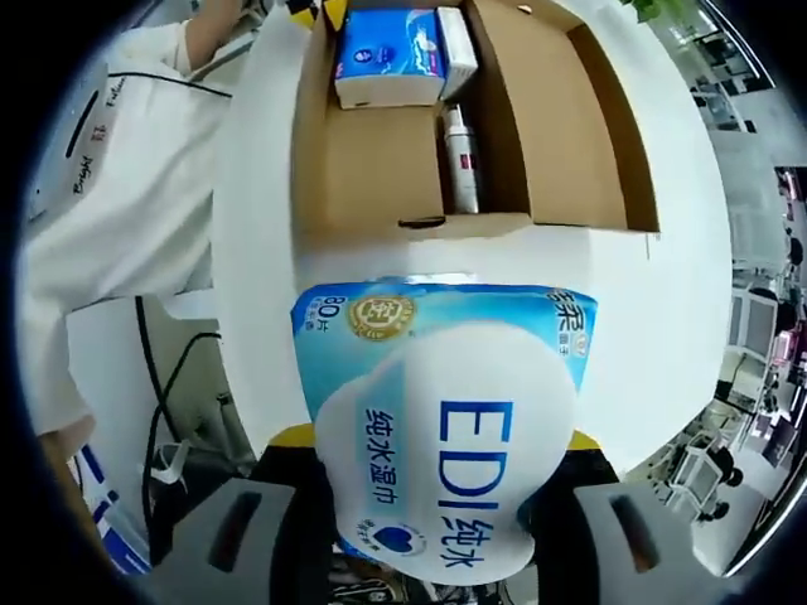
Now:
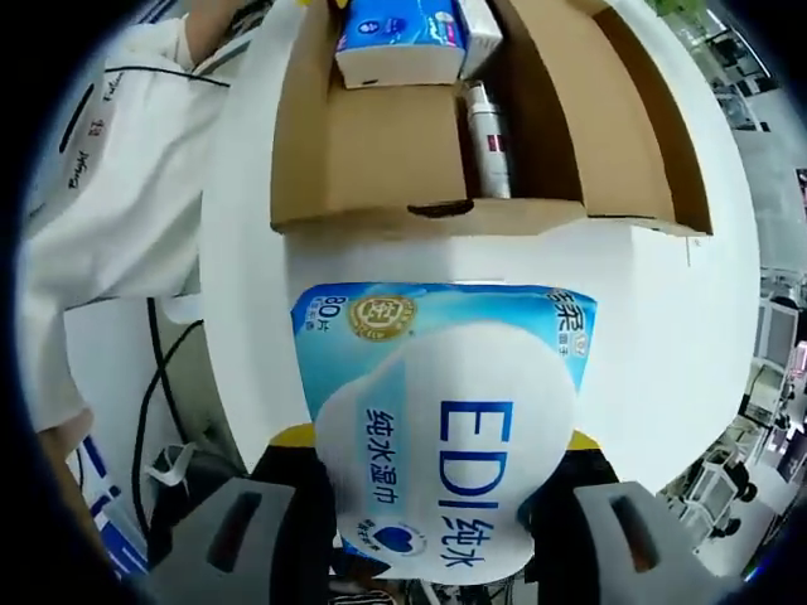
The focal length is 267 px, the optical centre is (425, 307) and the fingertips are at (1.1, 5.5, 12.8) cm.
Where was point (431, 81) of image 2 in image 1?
[415, 103]
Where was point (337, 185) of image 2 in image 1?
[335, 199]
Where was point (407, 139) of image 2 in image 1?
[394, 157]
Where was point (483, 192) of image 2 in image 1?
[456, 204]
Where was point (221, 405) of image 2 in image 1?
[228, 398]
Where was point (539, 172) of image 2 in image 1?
[500, 186]
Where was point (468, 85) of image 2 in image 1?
[447, 107]
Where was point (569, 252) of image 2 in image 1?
[530, 250]
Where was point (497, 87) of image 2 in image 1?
[471, 111]
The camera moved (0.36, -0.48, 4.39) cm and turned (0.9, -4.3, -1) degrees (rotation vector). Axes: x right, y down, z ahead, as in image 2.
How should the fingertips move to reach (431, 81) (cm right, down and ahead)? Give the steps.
Same point in image 1: (415, 103)
Lens distortion: too large to triangulate
Depth by eye ≈ 17.1 cm
Right of the camera ≈ 0.5 cm
Down from the camera ≈ -19.9 cm
From the fingertips = (right, down, depth) - fingertips = (0.5, -19.9, 17.1) - (1.1, 5.5, 12.8) = (-0.6, -25.4, 4.3) cm
Would closing now pinch that exact spot? no
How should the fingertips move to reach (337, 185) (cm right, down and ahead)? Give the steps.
Same point in image 1: (335, 199)
Lens distortion: noticeable, but triangulation still works here
With the camera's turn undone = (335, 199) rotated by (-0.9, 4.3, 1) degrees = (359, 205)
Parallax in x = 359 - 337 = 22 px
Pixels from centre = 359 - 425 = -66 px
Depth = (focal length * move right - pixels from centre * move ahead) / parallax = (267 * 0.36 - (-66) * 4.39) / 22 = (96.12 - (-289.74)) / 22 = 385.86 / 22 = 17.5 cm
Right of the camera ≈ -6.6 cm
Down from the camera ≈ -9.0 cm
From the fingertips = (right, down, depth) - fingertips = (-6.6, -9.0, 17.5) - (1.1, 5.5, 12.8) = (-7.7, -14.5, 4.7) cm
Would closing now pinch that exact spot? no
